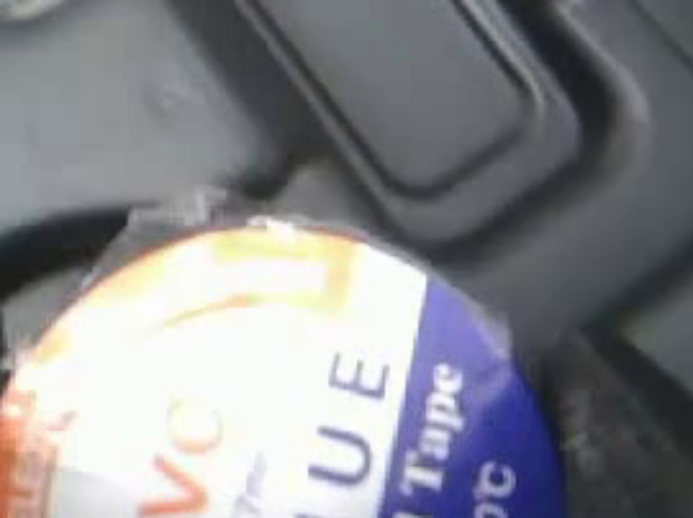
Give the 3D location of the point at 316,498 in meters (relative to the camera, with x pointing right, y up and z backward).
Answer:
(-0.002, -0.016, -0.087)

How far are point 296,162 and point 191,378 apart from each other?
3.1 cm

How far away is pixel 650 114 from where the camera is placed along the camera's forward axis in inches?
5.41

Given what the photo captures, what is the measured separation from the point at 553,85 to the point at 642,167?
13mm

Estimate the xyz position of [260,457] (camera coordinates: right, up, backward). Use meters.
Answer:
(-0.006, -0.014, -0.093)

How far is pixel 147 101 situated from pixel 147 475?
0.047 m

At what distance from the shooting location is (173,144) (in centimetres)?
12.2

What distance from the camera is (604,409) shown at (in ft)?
0.340

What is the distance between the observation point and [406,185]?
133 millimetres

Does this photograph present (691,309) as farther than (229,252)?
Yes

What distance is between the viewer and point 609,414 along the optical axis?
103 millimetres

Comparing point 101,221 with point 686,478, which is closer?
point 686,478

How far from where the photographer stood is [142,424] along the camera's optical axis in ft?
0.333

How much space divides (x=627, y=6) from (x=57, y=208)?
66 mm

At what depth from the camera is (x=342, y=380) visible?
10.4cm

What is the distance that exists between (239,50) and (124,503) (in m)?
0.058

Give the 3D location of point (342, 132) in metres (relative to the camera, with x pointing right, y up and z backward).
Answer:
(0.000, 0.013, -0.131)

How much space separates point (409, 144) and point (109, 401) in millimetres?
47

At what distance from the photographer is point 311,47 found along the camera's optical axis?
0.434 ft

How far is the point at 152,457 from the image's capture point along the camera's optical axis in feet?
0.291
